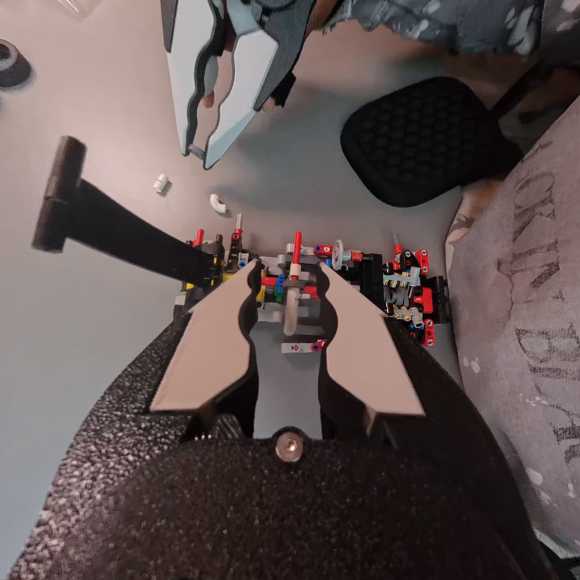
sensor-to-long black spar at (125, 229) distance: 11.0 cm
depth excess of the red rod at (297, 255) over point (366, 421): 10.9 cm
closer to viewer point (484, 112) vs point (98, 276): Point (98, 276)
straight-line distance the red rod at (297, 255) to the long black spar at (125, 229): 10.2 cm
